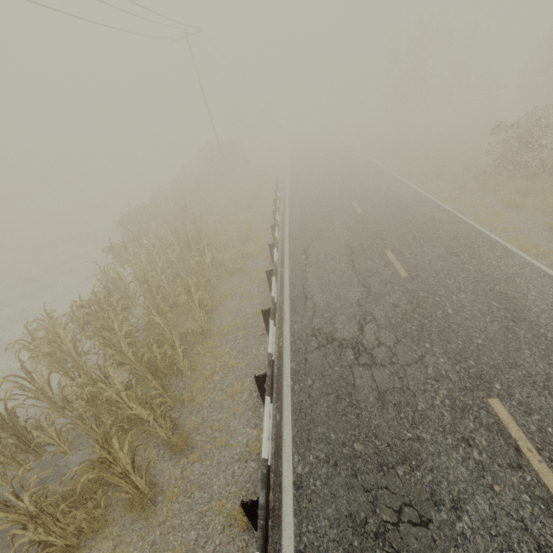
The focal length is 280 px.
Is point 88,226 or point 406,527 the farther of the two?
point 88,226

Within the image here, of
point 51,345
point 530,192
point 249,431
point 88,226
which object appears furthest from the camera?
point 88,226

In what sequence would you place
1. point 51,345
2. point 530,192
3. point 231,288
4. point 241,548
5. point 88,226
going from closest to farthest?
point 241,548
point 51,345
point 231,288
point 530,192
point 88,226

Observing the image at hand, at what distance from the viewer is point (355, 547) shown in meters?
3.61

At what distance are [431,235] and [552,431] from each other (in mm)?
7306

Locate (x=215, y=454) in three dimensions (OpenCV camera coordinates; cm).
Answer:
(-114, 332, 516)

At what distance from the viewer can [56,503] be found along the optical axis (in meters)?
4.83

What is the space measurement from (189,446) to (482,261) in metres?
9.22

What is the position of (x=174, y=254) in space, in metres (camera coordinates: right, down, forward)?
(-4.19, -0.90, 11.30)

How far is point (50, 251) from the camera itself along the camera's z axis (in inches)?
777

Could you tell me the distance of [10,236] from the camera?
1035 inches

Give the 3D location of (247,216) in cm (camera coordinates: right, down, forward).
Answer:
(-178, -370, 1705)

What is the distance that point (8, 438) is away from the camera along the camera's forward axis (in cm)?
540

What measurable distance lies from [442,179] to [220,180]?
1784 centimetres

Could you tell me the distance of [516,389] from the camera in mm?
4883

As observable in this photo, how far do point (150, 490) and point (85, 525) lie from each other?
3.26ft

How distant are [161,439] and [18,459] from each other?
2905mm

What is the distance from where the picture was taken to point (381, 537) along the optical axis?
11.9 ft

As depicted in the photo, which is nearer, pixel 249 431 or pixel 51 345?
pixel 249 431

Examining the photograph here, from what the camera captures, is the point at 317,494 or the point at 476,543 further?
the point at 317,494

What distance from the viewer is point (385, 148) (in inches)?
1065

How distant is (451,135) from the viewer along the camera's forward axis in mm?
24531
